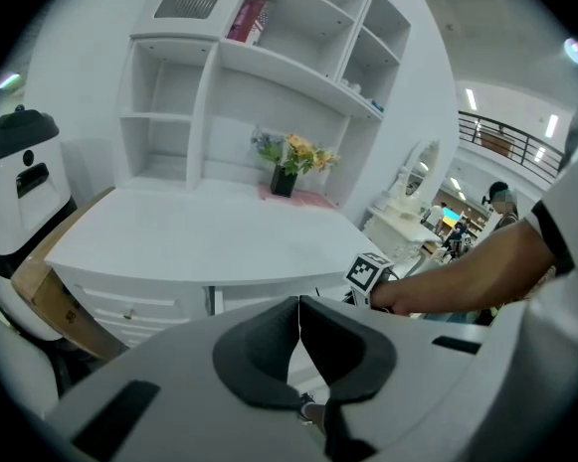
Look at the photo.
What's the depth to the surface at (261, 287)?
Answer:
~417 millimetres
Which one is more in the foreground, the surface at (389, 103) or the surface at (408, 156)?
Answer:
the surface at (389, 103)
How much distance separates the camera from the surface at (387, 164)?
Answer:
~971 millimetres
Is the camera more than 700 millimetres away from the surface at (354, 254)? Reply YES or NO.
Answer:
NO
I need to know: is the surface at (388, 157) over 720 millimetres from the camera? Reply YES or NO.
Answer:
YES
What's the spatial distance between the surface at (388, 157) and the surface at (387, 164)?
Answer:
~58 millimetres
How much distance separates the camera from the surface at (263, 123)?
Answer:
~615 millimetres
